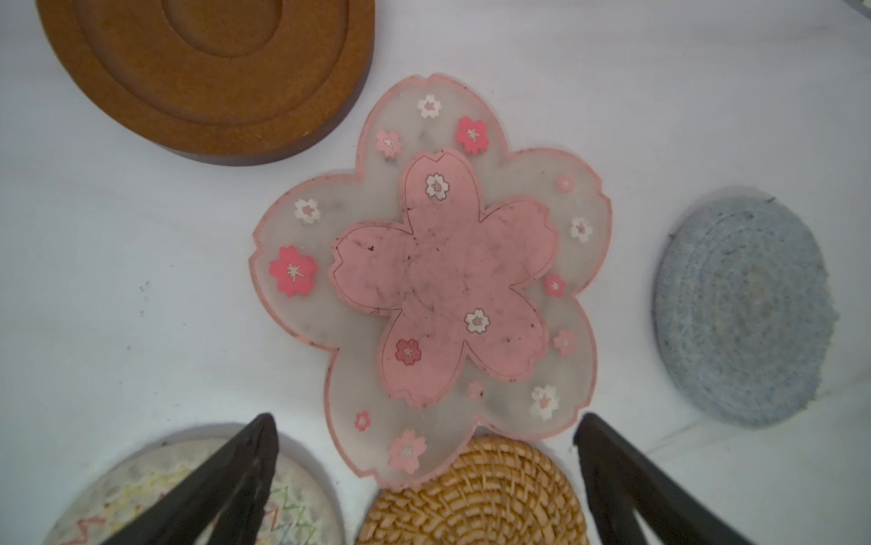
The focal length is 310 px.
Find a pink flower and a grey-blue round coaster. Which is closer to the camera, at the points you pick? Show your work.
Pink flower: at (295, 269), depth ≈ 12.1 cm
Grey-blue round coaster: at (745, 314), depth ≈ 15.0 cm
Comparison: 12.1 < 15.0
Answer: pink flower
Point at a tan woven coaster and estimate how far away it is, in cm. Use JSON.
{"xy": [503, 498], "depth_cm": 13.1}
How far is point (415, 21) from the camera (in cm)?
12.9
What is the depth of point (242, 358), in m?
0.118
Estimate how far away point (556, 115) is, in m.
0.139
